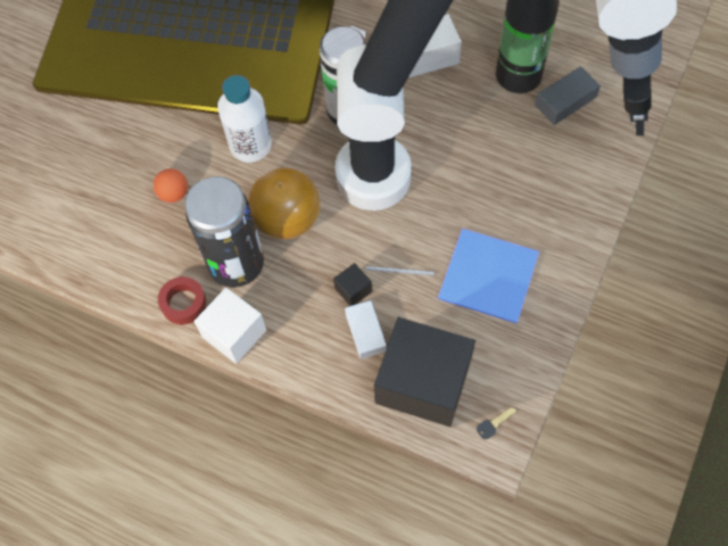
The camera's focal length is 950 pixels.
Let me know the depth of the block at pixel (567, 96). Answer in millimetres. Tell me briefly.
Maybe 1157 mm.
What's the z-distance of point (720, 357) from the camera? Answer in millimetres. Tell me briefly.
About 1709 mm.
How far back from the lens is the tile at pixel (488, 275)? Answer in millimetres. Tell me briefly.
Close to 1084 mm.
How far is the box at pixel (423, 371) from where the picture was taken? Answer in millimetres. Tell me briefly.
Around 974 mm.
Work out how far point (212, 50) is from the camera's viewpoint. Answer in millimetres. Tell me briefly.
1218 mm, roughly.
